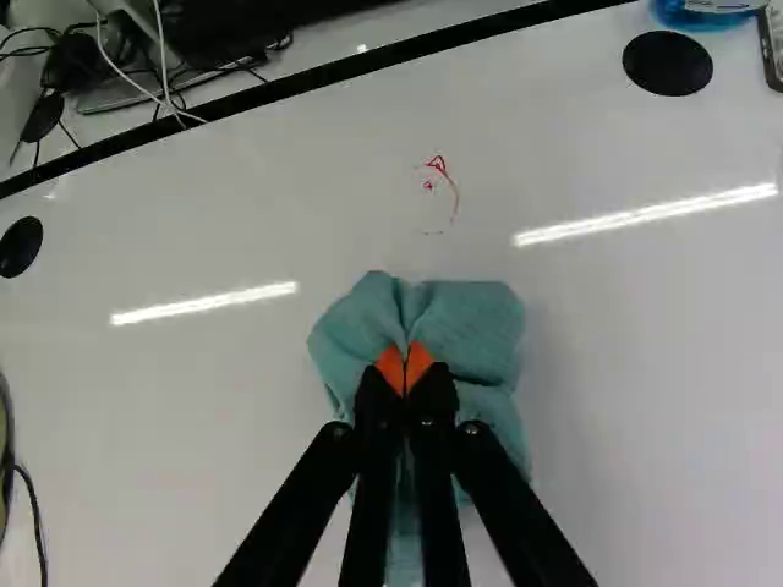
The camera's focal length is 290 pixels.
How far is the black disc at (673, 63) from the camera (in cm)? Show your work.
Real span ≈ 9.1 cm
Opposite edges: (623, 63), (712, 63)
Span in the image = 712 − 623 = 89 px
Distance from the camera = focal length × real span / span in the image = 290 × 9.1 / 89 = 29.7 cm
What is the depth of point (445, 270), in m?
0.28
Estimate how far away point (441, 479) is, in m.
0.10
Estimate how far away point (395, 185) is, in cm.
31.3
